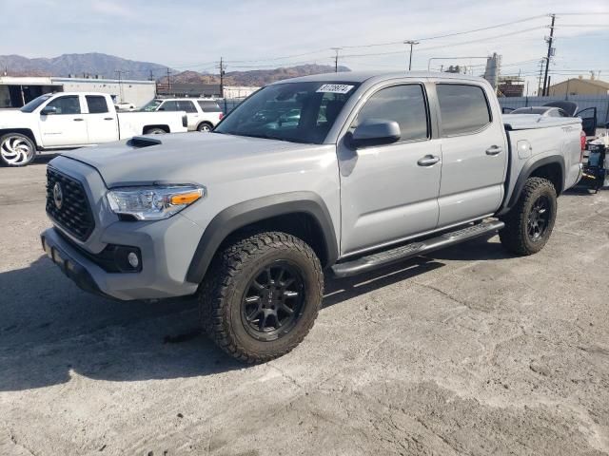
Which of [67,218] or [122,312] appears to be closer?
[67,218]

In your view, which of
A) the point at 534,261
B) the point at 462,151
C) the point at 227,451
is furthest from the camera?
the point at 534,261

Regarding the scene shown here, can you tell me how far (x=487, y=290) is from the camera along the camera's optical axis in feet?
15.2

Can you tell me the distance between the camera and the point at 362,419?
276 centimetres

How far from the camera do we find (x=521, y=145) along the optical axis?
507 centimetres

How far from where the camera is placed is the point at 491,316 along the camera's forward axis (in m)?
4.07

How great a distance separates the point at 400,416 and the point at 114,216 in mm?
1964

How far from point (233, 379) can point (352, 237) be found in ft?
4.28

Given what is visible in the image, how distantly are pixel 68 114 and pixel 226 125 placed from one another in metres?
10.7

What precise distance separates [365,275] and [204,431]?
2.62 metres

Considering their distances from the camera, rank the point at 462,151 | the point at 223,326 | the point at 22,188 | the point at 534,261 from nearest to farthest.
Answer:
the point at 223,326, the point at 462,151, the point at 534,261, the point at 22,188

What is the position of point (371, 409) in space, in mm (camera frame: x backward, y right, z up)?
(-2848, 378, -1026)

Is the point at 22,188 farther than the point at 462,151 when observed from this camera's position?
Yes

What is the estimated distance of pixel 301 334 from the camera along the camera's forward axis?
11.4 feet

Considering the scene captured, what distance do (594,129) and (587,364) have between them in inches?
343

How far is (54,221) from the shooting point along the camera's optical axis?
141 inches

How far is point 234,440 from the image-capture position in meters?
2.60

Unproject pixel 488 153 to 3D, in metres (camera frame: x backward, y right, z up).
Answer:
(-4.70, 1.71, 0.69)

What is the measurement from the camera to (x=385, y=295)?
447cm

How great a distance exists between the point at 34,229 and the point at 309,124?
4466mm

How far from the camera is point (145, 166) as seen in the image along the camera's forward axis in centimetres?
300

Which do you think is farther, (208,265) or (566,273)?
(566,273)

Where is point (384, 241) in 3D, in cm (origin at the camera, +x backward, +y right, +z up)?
(-401, 64, -11)
